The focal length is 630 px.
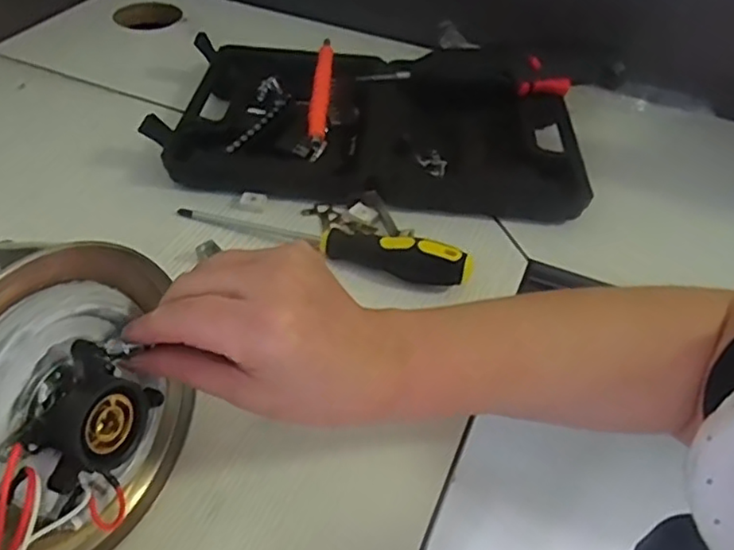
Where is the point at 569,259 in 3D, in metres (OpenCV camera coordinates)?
(0.151, -0.012, 0.475)

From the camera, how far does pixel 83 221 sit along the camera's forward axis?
0.475 m

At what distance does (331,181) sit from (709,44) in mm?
412

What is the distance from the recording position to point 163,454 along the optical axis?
0.307 metres

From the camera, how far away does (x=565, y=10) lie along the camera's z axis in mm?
652

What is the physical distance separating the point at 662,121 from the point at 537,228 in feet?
0.745

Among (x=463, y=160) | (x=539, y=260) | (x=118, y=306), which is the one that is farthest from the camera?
(x=463, y=160)

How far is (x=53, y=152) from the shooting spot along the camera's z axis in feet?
1.723

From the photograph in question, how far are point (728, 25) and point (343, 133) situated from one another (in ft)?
1.240

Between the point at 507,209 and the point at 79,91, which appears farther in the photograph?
the point at 79,91

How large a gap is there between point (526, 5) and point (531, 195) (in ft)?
0.842

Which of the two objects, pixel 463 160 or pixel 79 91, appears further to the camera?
pixel 79 91

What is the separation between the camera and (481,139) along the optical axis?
56.0 cm

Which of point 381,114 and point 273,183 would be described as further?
point 381,114

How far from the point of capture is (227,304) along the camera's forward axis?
245 mm

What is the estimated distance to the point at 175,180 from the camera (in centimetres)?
50.3

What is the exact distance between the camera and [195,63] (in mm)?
646

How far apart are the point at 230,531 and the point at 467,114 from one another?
42.4cm

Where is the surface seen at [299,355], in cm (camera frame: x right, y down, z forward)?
(-2.6, 3.1, 24.3)

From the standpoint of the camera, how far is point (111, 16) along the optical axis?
2.426 feet

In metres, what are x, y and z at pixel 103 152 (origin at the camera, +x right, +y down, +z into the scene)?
(-0.228, -0.106, 0.533)

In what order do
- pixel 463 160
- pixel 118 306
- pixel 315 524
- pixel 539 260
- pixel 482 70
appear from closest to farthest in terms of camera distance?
pixel 118 306 < pixel 315 524 < pixel 539 260 < pixel 463 160 < pixel 482 70

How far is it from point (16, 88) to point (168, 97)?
15.2 centimetres
